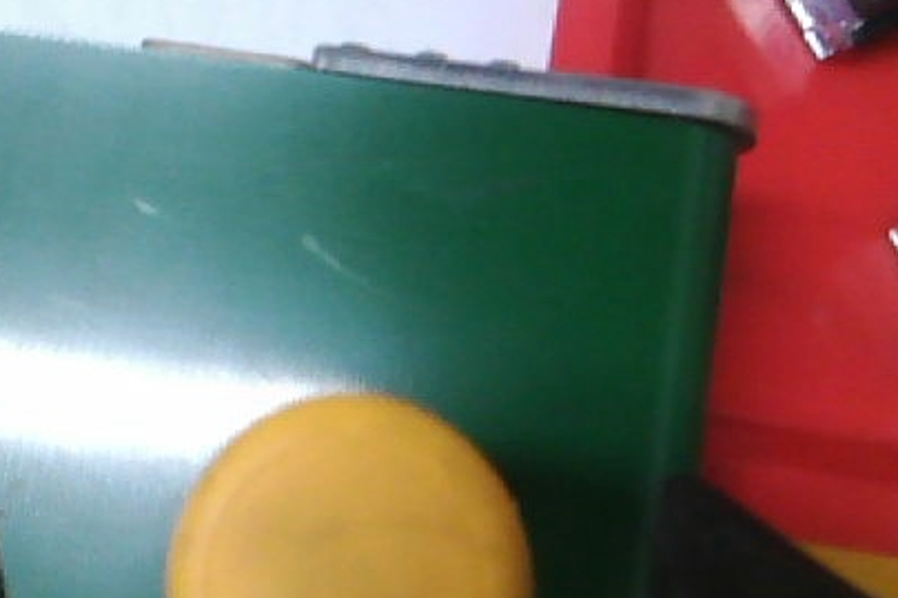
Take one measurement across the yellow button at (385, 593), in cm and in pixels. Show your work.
Physical span: about 3.8 cm
Opposite edges: (167, 593), (531, 593)
Span in pixels = 531 - 167 = 364 px
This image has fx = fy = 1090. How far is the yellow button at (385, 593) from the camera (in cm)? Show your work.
Distance from the camera = focal length * physical span / span in pixels = 1090 * 3.8 / 364 = 11.4 cm
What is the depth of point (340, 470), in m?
0.115
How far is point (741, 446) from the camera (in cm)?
22.9
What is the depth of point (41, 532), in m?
0.187
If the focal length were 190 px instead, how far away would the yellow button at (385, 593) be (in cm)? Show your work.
Distance from the camera = focal length * physical span / span in pixels = 190 * 3.8 / 364 = 2.0 cm
